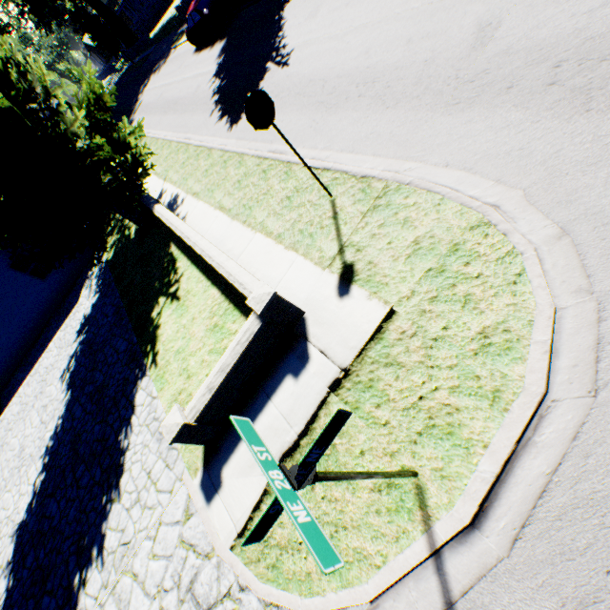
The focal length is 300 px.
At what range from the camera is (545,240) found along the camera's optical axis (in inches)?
143

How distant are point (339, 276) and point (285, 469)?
377 cm

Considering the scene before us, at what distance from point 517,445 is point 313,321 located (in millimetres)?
3110

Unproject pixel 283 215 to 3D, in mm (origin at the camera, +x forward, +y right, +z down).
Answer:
(6906, -486, -2018)

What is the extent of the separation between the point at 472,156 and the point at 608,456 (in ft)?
13.6

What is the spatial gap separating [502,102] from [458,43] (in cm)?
218

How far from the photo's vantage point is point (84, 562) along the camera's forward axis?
6.41 metres

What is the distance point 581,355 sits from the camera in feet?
9.97

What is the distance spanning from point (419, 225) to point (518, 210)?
123 centimetres

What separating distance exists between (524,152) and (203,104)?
15.2m

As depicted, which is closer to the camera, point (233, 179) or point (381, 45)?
point (381, 45)

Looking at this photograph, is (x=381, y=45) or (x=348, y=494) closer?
(x=348, y=494)

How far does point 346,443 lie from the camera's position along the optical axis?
13.1ft

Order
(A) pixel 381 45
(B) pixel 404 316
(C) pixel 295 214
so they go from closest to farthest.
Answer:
(B) pixel 404 316 → (C) pixel 295 214 → (A) pixel 381 45

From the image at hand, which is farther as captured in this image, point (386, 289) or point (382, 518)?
point (386, 289)

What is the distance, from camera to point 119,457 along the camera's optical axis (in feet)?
23.6

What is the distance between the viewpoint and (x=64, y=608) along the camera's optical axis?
621cm

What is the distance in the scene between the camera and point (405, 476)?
123 inches

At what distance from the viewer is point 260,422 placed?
498cm

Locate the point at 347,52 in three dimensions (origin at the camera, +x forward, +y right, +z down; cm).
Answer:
(833, 116, -688)

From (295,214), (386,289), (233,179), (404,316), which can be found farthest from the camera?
(233,179)

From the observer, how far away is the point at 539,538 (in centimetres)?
275

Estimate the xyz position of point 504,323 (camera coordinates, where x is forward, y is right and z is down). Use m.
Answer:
(3.48, 2.28, 0.21)
